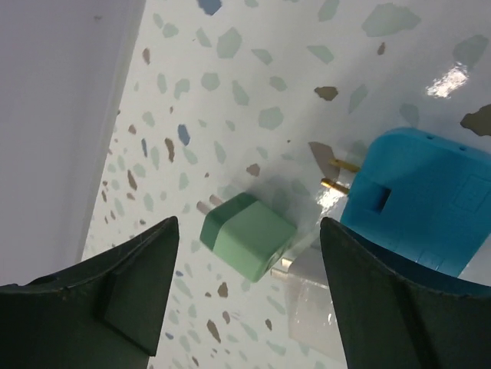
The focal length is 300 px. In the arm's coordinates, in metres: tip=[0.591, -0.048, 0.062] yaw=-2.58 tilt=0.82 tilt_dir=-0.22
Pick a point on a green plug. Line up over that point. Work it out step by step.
Green plug: pixel (242, 231)
Where the gripper would land: (295, 198)
Offset right in the image ≈ -0.015 m
Offset up in the image ≈ -0.013 m
Image right, in the arm's axes = (cos(yaw), sin(yaw)) = (cos(-2.58), sin(-2.58)) = (-0.846, -0.533)
Image up, in the arm's axes = (-sin(yaw), cos(yaw)) = (0.533, -0.846)
Move = offset right · image right + offset up · image up = -0.015 · (-0.846, -0.533) + (-0.013) · (0.533, -0.846) = (0.006, 0.019) m
New position = tip + move = (0.591, -0.048) + (0.006, 0.019) = (0.597, -0.029) m
Length of the move = √(0.006² + 0.019²) = 0.01992 m
Lined up to begin with (within 0.02 m)? 0.01992 < 0.02, so yes
